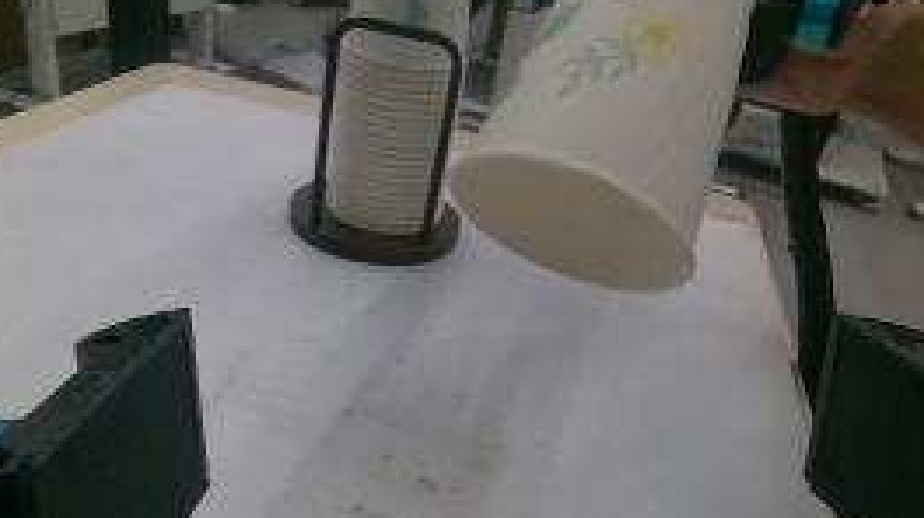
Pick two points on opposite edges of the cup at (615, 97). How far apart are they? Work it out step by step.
True size ≈ 5.4 cm
Edge pixels: (517, 75), (725, 123)
Size in pixels = √((725 − 517)² + (123 − 75)²) = 213 px
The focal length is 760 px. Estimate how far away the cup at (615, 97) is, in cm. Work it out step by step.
Depth = focal length × true size / size in pixels = 760 × 5.4 / 213 = 19.3 cm
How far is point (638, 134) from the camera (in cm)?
17.6
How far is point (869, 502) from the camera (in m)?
0.081
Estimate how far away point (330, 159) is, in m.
0.448
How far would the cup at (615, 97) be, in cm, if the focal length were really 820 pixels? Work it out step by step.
Depth = focal length × true size / size in pixels = 820 × 5.4 / 213 = 20.8 cm
